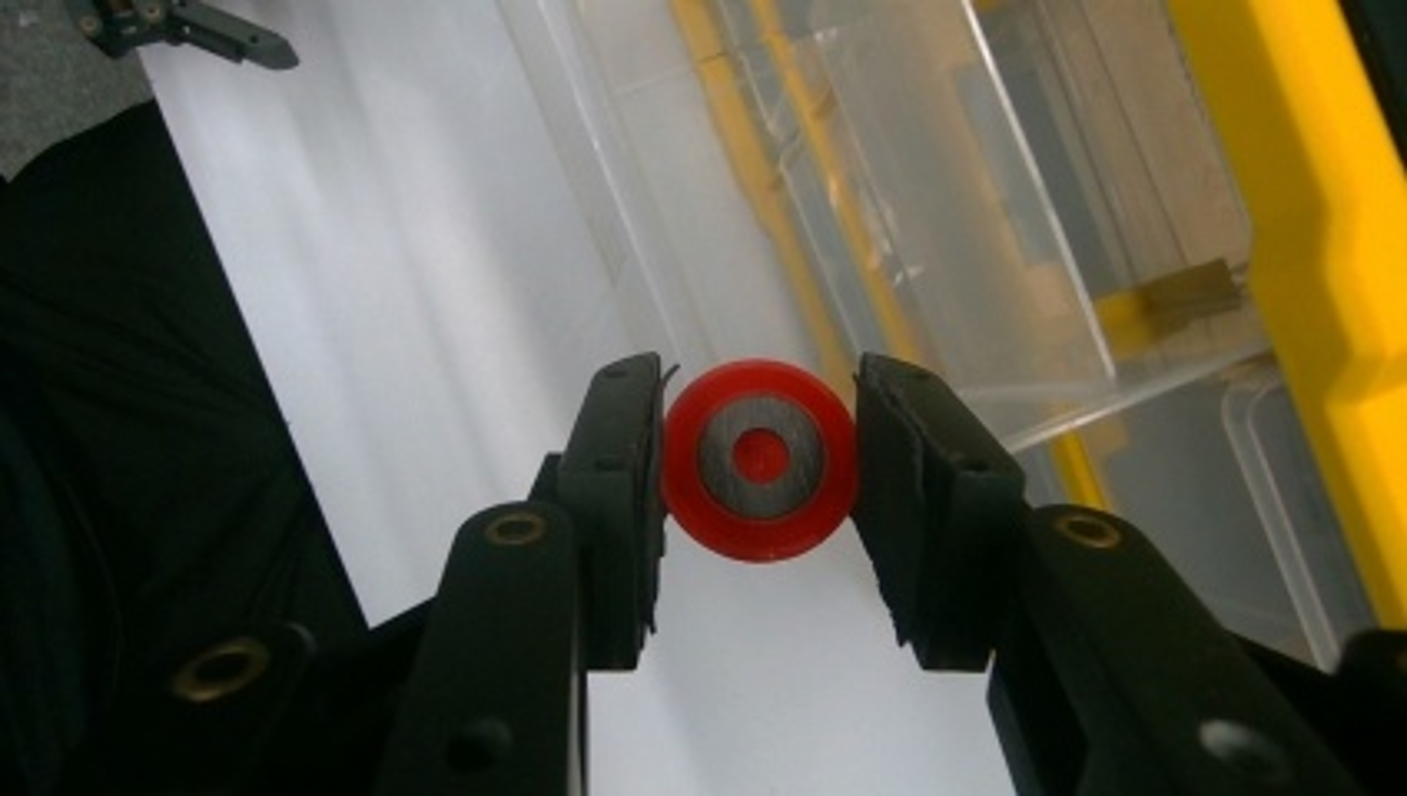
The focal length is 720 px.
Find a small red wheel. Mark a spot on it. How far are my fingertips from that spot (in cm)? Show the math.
Where the fingertips would meet: at (759, 439), depth ≈ 11.2 cm
Small red wheel: at (758, 485), depth ≈ 9.1 cm
Forward = object depth - fingertip depth = 9.1 - 11.2 = -2.1 cm
Right of the fingertips ≈ -0.2 cm
Down from the fingertips ≈ 0.5 cm
Total distance = √(forward² + right² + down²) = √((-2.1)² + (-0.2)² + 0.5²) = 2.2 cm
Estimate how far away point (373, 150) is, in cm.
39.9
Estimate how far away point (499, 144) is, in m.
0.406
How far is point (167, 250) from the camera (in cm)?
42.9
